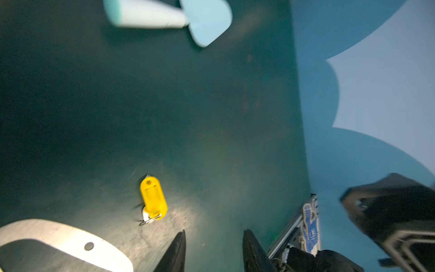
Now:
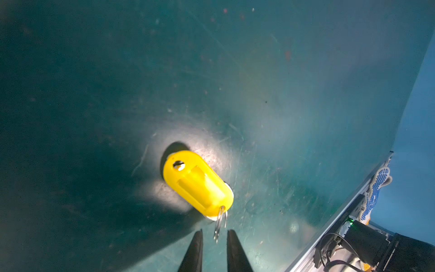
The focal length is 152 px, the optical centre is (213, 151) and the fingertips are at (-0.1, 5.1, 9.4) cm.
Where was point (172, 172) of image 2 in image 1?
[146, 183]
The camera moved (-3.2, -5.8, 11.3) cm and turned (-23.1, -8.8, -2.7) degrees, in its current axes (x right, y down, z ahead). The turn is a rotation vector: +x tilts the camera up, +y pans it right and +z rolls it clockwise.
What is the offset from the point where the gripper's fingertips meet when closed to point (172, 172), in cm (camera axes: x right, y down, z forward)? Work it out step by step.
In image 1: (146, 183)
Lens distortion: small, but non-square pixels can throw off triangulation
Depth by eye ≈ 7.7 cm
Right of the camera = (x - centre x) · depth / focal length = (172 - 213) · 7.7 / 152 = -2.1 cm
Down from the camera = (y - centre y) · depth / focal length = (172 - 151) · 7.7 / 152 = 1.1 cm
From the fingertips = (right, down, depth) - fingertips = (-2.1, 1.1, 7.7) - (-0.1, 5.1, 9.4) = (-2.0, -4.0, -1.7) cm
Between the fingers? no
